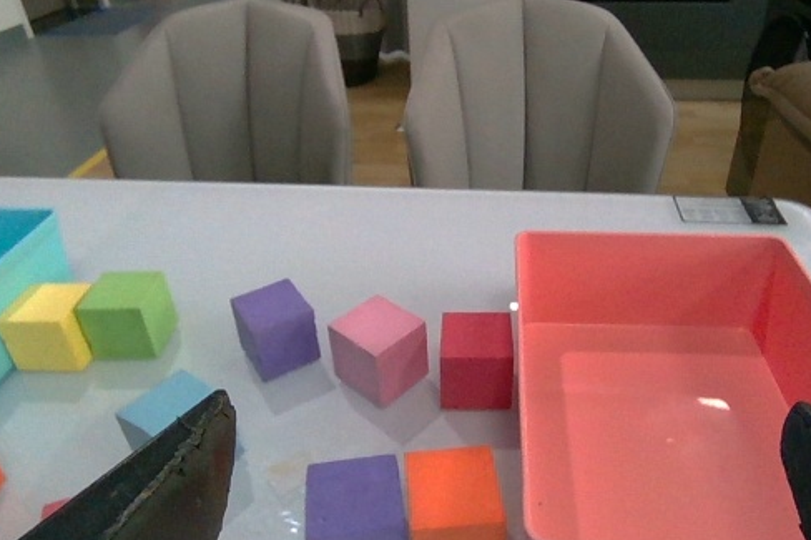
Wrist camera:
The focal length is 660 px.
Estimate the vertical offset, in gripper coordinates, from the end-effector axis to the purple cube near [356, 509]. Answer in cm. 26 centimetres down.
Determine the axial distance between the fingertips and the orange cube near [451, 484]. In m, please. 0.22 metres.
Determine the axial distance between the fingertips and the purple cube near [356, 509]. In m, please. 0.20 metres.
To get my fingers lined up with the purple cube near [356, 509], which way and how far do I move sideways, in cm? 7 centimetres to the left.
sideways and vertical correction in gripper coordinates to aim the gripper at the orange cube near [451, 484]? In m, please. 0.01 metres to the left / 0.26 metres down.
